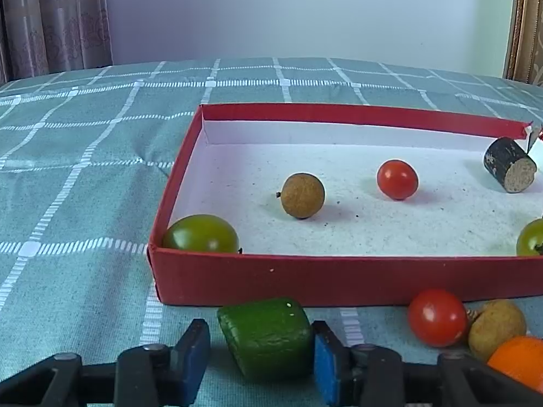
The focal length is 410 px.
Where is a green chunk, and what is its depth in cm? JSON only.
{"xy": [269, 334], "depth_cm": 13.4}
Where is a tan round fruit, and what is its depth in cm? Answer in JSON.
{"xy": [303, 194], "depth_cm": 22.8}
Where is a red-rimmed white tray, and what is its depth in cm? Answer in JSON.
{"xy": [303, 138], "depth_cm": 32.2}
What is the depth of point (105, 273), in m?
0.200
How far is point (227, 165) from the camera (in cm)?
29.4
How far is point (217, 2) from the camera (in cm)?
104.5
